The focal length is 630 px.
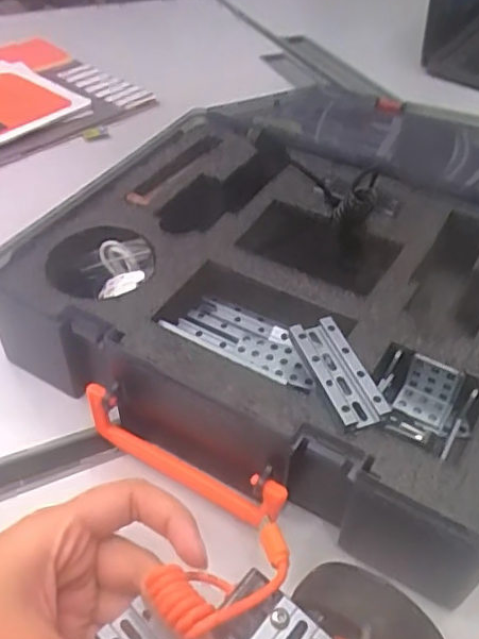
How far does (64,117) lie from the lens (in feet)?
2.024

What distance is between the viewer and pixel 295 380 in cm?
32.6

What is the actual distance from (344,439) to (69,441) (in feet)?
0.536

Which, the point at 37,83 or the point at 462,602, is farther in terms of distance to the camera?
the point at 37,83

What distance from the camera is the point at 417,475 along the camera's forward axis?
0.270m

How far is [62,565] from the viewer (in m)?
0.240

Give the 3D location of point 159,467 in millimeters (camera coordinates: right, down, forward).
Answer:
(-43, 79, 334)

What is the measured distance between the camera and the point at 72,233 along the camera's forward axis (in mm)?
390

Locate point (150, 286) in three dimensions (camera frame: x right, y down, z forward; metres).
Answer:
(-0.050, -0.018, 0.352)

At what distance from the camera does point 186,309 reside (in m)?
0.363

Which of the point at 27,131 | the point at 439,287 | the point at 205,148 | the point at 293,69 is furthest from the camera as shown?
the point at 293,69

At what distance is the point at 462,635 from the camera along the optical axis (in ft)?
0.946

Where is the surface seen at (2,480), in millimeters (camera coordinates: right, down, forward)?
(-133, 90, 346)

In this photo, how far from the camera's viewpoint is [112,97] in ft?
2.191

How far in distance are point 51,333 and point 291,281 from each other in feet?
0.445

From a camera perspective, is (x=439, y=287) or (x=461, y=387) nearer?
(x=461, y=387)

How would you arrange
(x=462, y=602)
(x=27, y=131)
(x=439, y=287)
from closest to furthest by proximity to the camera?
(x=462, y=602)
(x=439, y=287)
(x=27, y=131)

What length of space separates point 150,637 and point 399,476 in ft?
0.400

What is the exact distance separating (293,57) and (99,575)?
0.714 meters

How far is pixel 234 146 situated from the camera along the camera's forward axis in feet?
1.497

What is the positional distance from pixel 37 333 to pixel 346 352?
6.53 inches

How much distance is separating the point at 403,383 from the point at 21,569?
19.9 cm
